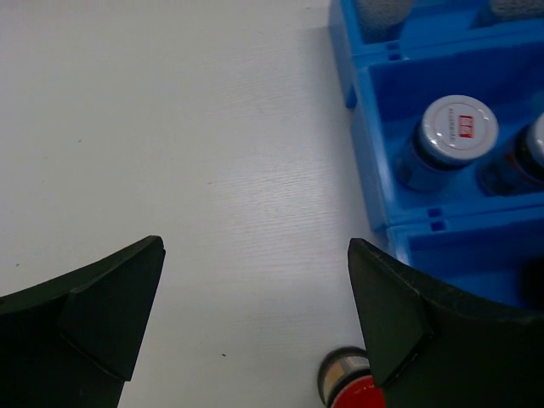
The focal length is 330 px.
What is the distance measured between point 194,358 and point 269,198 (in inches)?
7.46

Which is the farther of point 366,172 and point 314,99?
point 314,99

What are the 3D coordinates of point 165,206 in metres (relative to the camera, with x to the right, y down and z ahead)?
(-0.118, 0.000, 0.392)

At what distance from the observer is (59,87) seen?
44.5 cm

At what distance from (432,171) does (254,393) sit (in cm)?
27.9

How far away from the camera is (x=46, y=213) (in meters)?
0.403

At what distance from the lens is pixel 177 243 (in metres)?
0.380

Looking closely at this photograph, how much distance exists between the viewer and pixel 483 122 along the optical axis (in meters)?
0.280

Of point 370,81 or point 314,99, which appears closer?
point 370,81

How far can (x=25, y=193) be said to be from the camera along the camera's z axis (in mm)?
412

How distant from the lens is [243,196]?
38.6cm

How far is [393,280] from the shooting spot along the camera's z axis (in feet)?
0.314

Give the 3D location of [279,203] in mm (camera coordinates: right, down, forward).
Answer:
(16, -4, 381)

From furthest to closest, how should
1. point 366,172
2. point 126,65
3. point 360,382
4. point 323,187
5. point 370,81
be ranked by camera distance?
point 126,65 → point 323,187 → point 366,172 → point 370,81 → point 360,382

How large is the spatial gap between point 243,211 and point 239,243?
0.037 meters

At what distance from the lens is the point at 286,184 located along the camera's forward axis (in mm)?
385

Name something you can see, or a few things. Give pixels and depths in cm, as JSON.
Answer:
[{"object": "worktop", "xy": [169, 127], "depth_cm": 41.6}]

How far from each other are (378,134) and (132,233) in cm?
28.8
